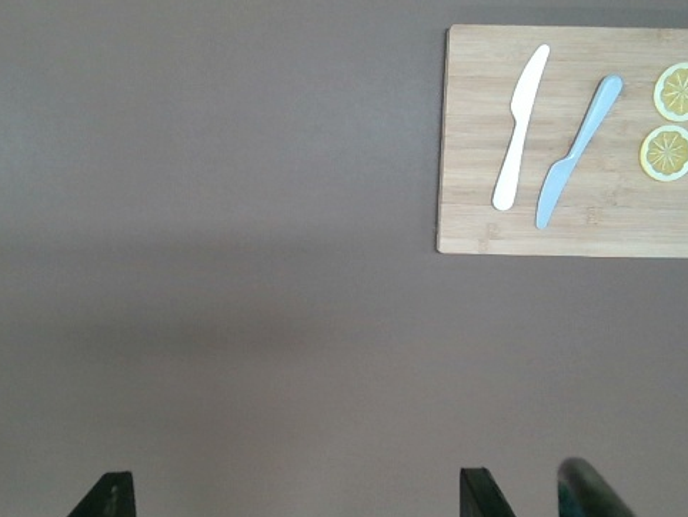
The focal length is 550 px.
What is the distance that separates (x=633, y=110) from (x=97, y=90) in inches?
22.51

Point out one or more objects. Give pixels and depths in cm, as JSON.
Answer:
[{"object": "wooden cutting board", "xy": [585, 226], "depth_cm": 60.9}]

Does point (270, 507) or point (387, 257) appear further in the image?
point (270, 507)

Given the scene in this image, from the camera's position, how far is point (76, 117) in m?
0.598

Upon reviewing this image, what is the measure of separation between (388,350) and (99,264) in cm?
34.5

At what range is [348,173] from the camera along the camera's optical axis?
60.9 cm

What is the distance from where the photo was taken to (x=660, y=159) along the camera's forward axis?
1.966 ft

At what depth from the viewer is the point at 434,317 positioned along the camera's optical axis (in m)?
0.632

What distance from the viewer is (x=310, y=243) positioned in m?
0.619

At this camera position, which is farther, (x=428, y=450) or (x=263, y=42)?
(x=428, y=450)

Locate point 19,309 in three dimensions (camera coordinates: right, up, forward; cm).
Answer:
(-37.7, -5.9, 62.7)

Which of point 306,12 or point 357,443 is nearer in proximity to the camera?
point 306,12

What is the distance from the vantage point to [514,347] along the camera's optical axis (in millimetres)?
637

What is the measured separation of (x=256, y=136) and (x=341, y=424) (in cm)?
34.6

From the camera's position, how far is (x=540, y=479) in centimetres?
66.1

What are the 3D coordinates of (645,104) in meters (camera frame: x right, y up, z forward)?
(0.318, 0.162, 0.590)

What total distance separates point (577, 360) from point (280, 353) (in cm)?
34.4

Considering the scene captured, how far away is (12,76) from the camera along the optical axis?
591 mm
